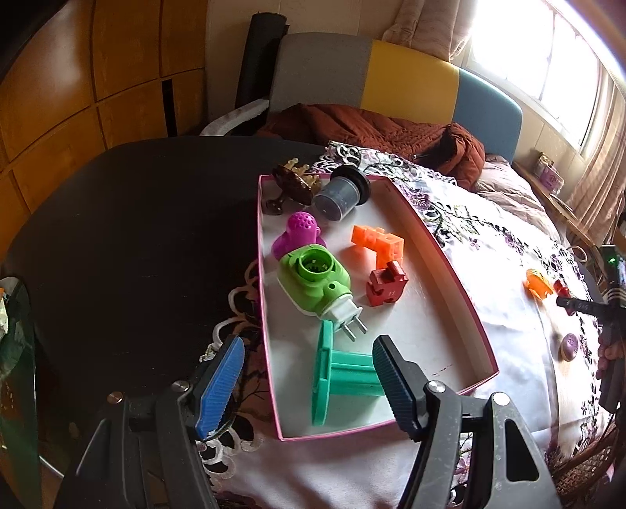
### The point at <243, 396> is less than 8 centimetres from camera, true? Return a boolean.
false

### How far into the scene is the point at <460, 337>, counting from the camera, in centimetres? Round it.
About 20 centimetres from the camera.

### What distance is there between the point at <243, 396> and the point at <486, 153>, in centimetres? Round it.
Best guess: 118 centimetres.

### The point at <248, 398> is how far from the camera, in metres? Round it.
About 0.16 metres.

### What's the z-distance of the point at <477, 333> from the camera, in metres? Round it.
Looks like 0.18 metres.

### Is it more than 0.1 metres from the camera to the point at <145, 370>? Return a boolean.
true

